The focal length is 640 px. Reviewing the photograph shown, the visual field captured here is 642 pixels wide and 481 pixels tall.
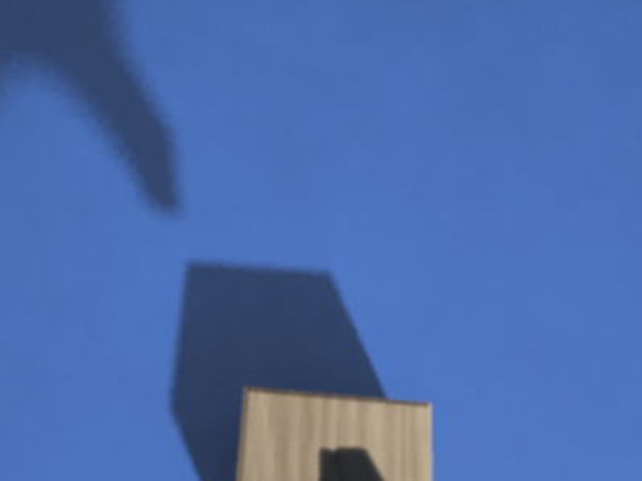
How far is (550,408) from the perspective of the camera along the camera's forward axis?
7.94 inches

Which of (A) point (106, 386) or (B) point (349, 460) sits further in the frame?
(A) point (106, 386)

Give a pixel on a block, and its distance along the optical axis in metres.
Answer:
(326,421), 0.151 metres

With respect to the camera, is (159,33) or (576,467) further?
(159,33)

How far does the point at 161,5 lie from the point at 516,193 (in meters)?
0.147

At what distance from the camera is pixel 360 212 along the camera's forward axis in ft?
0.715

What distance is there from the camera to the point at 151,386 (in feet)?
0.632

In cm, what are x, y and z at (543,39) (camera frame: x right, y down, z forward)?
(8.1, -7.4, 24.7)

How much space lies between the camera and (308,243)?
0.698 ft

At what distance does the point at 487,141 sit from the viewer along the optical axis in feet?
0.757

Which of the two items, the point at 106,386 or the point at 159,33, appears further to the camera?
the point at 159,33

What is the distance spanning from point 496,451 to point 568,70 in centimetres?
13.7

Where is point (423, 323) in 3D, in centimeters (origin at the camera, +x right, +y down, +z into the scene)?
(3.2, 2.6, 20.7)

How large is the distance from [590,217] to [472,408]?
0.251 ft

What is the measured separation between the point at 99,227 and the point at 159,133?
4.0cm

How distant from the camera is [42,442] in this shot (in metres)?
0.184

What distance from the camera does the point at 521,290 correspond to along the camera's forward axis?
0.701 ft

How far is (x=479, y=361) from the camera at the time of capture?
0.205 metres
